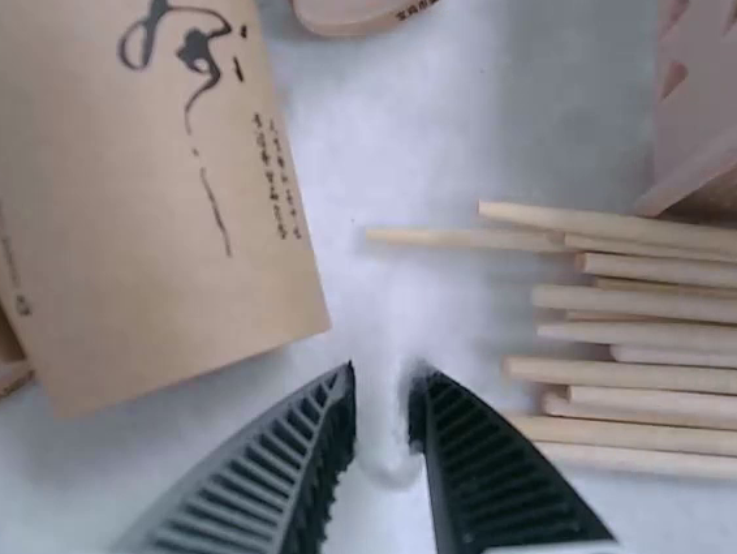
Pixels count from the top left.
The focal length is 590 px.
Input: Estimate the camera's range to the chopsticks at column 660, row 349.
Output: 5.7 in
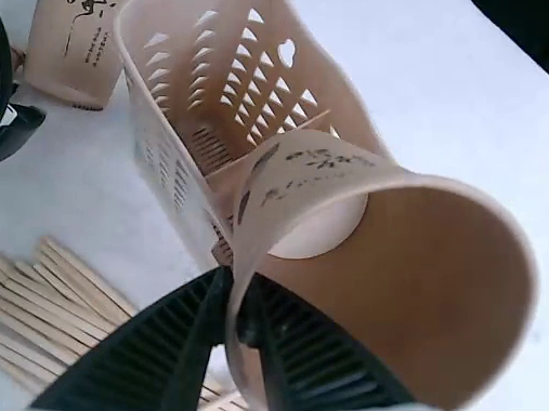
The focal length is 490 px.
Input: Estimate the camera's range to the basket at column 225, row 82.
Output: 12.4 in
